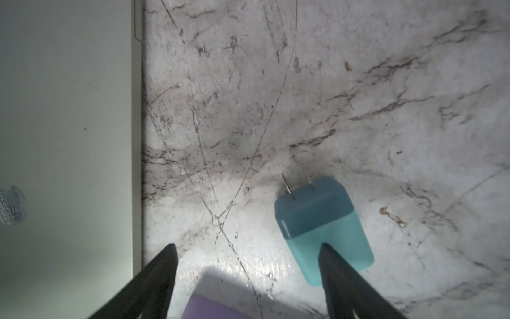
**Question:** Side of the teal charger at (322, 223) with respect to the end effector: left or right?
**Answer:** From what I can see, right.

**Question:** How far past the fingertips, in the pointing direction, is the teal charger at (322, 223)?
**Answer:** Still 6 millimeters.

